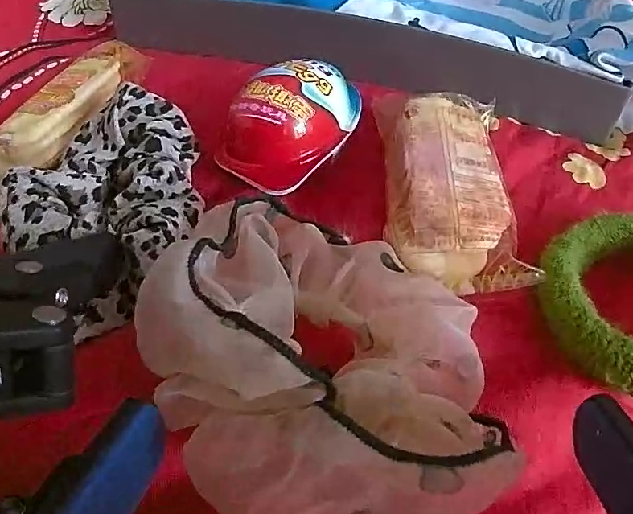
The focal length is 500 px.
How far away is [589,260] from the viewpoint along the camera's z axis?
0.161 m

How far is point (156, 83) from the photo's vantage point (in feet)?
0.803

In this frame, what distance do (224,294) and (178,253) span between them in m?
0.016

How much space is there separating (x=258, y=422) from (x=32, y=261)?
6.8cm

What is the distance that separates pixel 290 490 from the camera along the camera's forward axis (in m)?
0.092

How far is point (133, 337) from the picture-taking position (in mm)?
147

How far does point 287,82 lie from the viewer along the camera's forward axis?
0.177 meters

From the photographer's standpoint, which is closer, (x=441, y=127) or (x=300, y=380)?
(x=300, y=380)

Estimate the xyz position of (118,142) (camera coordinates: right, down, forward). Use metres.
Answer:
(-0.081, -0.046, 0.186)

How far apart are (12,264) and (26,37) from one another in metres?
0.256

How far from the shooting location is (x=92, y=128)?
0.642ft

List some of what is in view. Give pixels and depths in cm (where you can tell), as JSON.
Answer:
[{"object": "leopard scrunchie", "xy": [111, 186], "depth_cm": 17.5}, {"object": "grey box", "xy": [377, 49], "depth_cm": 22.8}, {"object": "green fuzzy hair ring", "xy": [631, 306]}, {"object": "red egg-shaped toy pack", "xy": [289, 129], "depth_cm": 17.4}, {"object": "pink sheer scrunchie", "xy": [329, 380], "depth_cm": 10.0}]

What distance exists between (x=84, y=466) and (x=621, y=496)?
0.103m

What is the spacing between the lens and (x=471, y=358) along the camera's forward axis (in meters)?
0.114

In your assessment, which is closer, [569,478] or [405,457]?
[405,457]

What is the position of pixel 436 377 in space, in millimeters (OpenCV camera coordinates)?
(28, 28, 111)

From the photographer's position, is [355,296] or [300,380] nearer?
[300,380]

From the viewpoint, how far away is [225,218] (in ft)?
0.476
